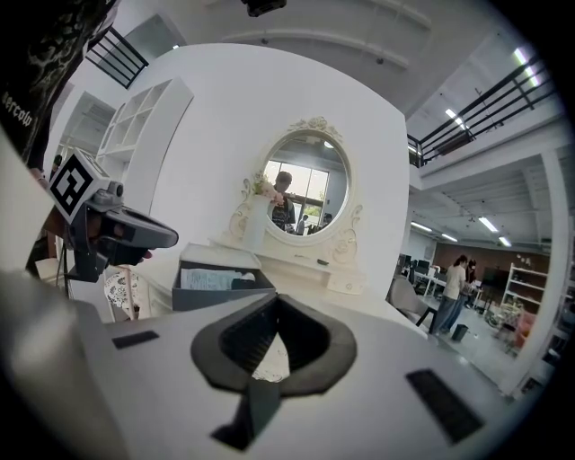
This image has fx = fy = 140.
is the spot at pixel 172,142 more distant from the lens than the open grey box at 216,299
Yes.

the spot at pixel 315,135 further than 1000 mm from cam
No.

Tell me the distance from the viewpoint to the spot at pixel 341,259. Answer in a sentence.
Looking through the camera, the spot at pixel 341,259 is about 629 mm away.

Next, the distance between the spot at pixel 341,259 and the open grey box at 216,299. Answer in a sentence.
The 3D distance between the spot at pixel 341,259 and the open grey box at 216,299 comes to 573 mm.

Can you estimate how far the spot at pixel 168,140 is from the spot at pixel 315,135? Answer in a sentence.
A straight line from the spot at pixel 315,135 to the spot at pixel 168,140 would be 1041 mm long.

